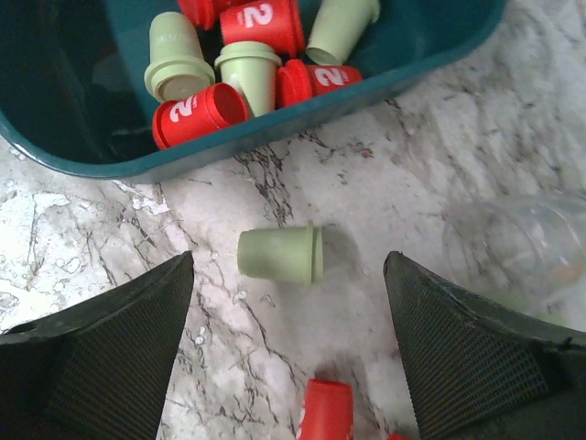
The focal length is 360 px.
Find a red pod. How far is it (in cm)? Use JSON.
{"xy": [269, 22], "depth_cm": 18.7}
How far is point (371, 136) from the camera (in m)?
0.224
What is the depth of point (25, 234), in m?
0.196
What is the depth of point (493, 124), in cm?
23.3
